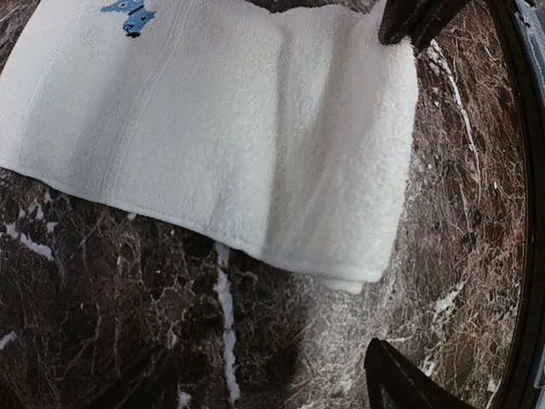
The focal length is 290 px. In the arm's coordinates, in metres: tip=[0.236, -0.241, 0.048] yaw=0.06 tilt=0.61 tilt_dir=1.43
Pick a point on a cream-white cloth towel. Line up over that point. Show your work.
Cream-white cloth towel: at (249, 127)
Going straight down, the gripper lands at: (261, 335)
Offset right in the picture ≈ -0.006 m
Offset up in the picture ≈ 0.094 m
Picture right, in the arm's axes = (cos(yaw), sin(yaw)) = (cos(0.06), sin(0.06)) = (0.998, 0.060)
Picture up, in the arm's axes = (-sin(yaw), cos(yaw)) = (-0.060, 0.998)
Move = offset right × picture right + offset up × picture up = -0.006 × (0.998, 0.060) + 0.094 × (-0.060, 0.998) = (-0.012, 0.093) m
Goal = tip + move = (0.236, -0.241) + (-0.012, 0.093) = (0.224, -0.148) m
Length of the move = √((-0.012)² + 0.093²) = 0.094 m
Lined up already (within 0.02 m)? 0.094 ≥ 0.02, so no
